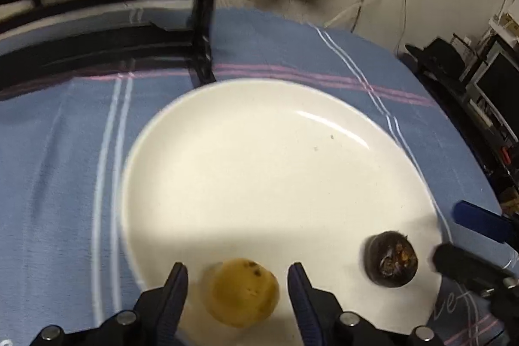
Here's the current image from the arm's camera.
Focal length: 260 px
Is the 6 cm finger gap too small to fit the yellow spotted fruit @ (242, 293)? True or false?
false

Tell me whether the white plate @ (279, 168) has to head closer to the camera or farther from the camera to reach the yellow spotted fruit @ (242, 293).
closer

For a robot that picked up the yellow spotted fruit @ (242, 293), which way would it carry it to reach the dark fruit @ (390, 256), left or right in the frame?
right

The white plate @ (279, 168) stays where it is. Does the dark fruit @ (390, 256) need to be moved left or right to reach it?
left

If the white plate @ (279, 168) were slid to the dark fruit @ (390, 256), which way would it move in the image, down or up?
down

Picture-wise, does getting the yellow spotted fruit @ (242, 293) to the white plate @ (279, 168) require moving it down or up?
up

